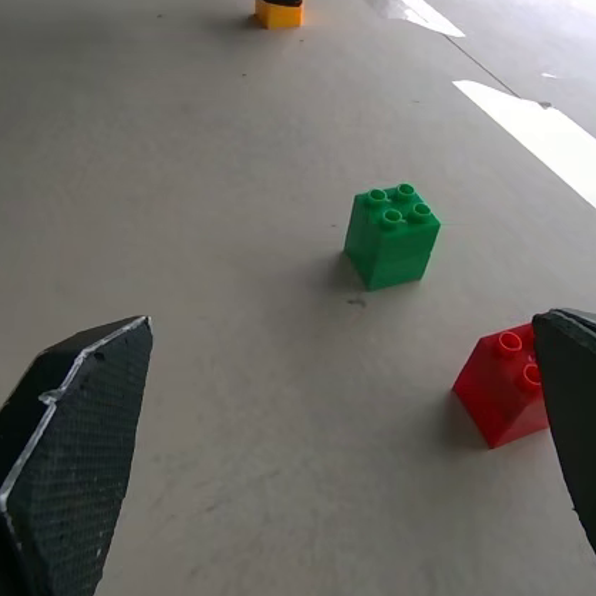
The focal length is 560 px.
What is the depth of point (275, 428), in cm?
21.8
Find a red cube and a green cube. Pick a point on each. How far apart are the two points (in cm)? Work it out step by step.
Red cube: pixel (501, 384), depth ≈ 20.7 cm
Green cube: pixel (389, 234), depth ≈ 25.1 cm
Gap across the image ≈ 6.8 cm
Depth gap = 25.1 - 20.7 = 4.4 cm
Straight-line distance = √(gap across the image² + depth gap²) = √(6.8² + 4.4²) = 8.1 cm
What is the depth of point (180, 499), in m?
0.196
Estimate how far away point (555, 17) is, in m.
0.522
